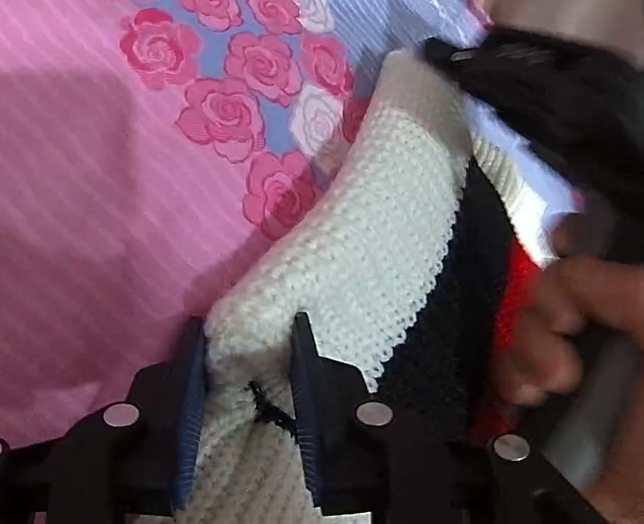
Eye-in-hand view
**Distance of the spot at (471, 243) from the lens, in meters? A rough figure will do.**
~0.18 meters

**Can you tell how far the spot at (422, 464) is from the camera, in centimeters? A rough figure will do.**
~7 centimeters

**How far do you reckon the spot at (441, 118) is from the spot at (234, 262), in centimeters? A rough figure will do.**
~11 centimeters

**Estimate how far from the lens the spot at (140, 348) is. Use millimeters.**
~109 millimeters

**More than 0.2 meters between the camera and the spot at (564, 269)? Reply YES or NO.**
NO

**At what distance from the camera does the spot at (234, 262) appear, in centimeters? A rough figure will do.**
~13 centimeters

